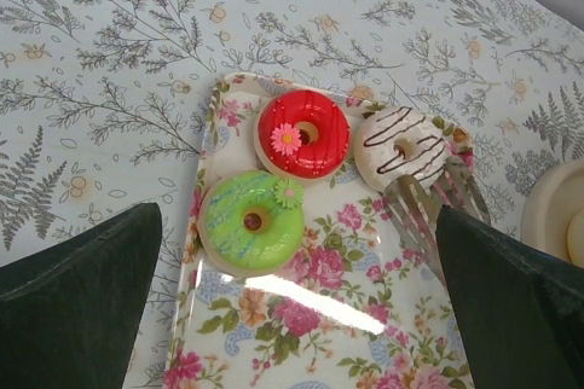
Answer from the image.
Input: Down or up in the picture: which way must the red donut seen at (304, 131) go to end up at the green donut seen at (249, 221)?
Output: Down.
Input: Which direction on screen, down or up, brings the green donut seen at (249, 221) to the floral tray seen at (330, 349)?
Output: Down.
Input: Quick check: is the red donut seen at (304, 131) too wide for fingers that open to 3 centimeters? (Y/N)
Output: Y.
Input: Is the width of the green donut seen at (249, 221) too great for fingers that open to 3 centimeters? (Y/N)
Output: Y.
